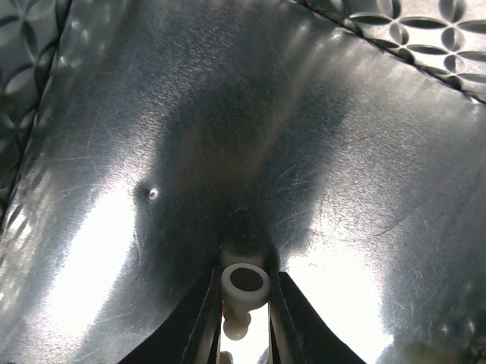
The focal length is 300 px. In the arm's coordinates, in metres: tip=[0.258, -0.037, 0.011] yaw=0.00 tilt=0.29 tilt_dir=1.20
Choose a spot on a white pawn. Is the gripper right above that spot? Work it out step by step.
White pawn: at (245, 282)
Spot straight below the gripper: (246, 286)
Offset right in the image ≈ -0.001 m
Offset up in the image ≈ 0.005 m
Image right, in the arm's axes = (cos(yaw), sin(yaw)) = (cos(0.00), sin(0.00)) = (1.000, 0.000)
Image up, in the arm's axes = (-sin(yaw), cos(yaw)) = (0.000, 1.000)
Move = offset right * image right + offset up * image up = -0.001 * (1.000, 0.000) + 0.005 * (0.000, 1.000) = (-0.001, 0.005) m
Goal = tip + move = (0.258, -0.037) + (-0.001, 0.005) = (0.257, -0.032) m
Length of the move = sqrt((-0.001)^2 + 0.005^2) = 0.005 m
Lined up (within 0.02 m)? 0.005 < 0.02, so yes
